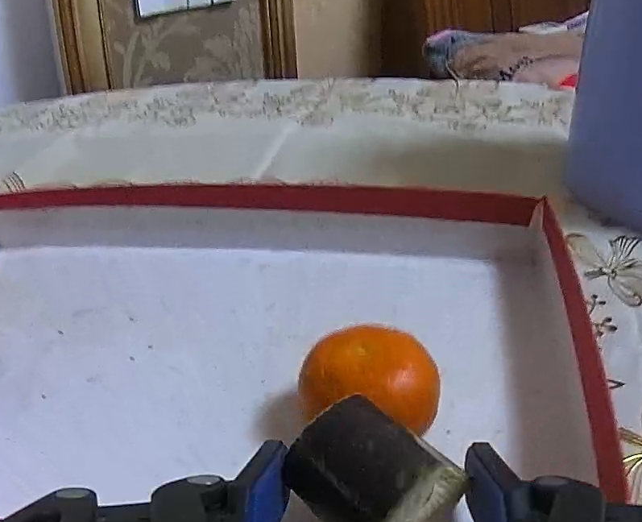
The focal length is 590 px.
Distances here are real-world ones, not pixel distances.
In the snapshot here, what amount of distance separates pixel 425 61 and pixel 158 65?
19.08 inches

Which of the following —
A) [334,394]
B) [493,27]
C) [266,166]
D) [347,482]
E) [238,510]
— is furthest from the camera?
[493,27]

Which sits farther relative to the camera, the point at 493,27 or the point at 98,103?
the point at 493,27

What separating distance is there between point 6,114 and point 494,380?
2.104 feet

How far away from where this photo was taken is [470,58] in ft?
3.262

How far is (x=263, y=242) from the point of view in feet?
0.961

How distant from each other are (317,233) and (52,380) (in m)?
0.138

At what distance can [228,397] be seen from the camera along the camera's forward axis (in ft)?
0.693

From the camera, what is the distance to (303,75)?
1.126 metres

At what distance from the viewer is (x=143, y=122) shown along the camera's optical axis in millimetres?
510

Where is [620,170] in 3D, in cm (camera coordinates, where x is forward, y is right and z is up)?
(30.1, 16.4, 5.3)

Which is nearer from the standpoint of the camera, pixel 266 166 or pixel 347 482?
pixel 347 482

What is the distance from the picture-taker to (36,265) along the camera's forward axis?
0.304 meters

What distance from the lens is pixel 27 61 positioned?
886mm

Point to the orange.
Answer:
(370, 378)

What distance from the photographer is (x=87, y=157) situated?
44.6 cm

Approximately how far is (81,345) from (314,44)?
980 mm

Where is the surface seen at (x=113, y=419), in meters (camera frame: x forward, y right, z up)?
(0.206, -0.077, -0.056)
